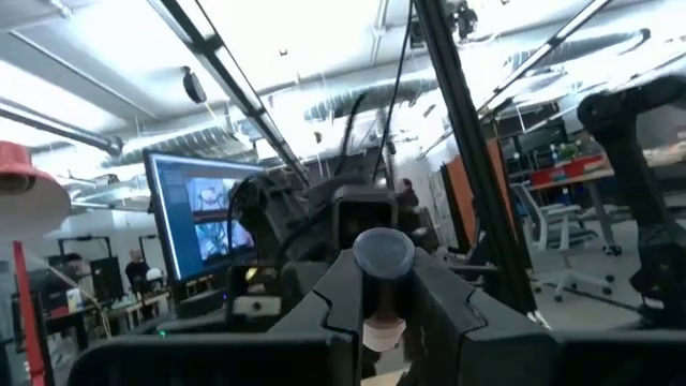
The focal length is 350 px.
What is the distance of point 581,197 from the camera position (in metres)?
4.103

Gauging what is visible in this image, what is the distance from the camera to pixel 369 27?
138.44 inches

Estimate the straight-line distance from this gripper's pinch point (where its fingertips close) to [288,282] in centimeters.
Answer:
12.5

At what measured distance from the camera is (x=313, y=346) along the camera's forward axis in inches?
1.38

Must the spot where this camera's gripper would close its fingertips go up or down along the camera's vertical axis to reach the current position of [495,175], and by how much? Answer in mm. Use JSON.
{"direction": "up", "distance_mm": 52}

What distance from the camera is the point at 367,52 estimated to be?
392.1 centimetres

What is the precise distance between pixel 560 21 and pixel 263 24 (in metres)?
3.615

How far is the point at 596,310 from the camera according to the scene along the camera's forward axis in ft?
8.596

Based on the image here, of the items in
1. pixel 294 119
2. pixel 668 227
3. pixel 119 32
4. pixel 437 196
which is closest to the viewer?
pixel 668 227

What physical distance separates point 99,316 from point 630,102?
4565 mm

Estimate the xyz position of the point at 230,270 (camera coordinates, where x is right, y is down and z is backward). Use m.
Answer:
(-0.077, 0.050, -0.232)

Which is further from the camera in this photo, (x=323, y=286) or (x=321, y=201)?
(x=321, y=201)

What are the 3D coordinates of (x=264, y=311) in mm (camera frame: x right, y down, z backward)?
(-54, 76, -228)

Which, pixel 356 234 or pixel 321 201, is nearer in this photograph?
pixel 356 234

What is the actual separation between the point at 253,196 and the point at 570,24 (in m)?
5.021

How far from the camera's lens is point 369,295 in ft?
0.293

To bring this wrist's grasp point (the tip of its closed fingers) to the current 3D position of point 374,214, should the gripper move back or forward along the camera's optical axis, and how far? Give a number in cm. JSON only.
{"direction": "forward", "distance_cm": 14.6}

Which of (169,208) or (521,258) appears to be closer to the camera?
(521,258)

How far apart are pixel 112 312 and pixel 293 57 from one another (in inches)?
131.00

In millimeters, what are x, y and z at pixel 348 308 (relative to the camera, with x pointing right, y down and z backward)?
(1, 22, -68)

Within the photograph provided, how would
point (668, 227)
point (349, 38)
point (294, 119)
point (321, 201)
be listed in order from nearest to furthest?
point (321, 201) → point (668, 227) → point (349, 38) → point (294, 119)

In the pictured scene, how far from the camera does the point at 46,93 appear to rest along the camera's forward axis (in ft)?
10.949

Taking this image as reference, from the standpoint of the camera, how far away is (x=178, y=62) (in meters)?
3.436

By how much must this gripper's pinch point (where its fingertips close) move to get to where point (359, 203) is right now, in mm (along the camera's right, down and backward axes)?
(0, -14, -144)

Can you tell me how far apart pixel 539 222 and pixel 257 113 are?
3065 mm

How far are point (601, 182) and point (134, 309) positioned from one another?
538.2cm

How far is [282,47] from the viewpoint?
3.442 meters
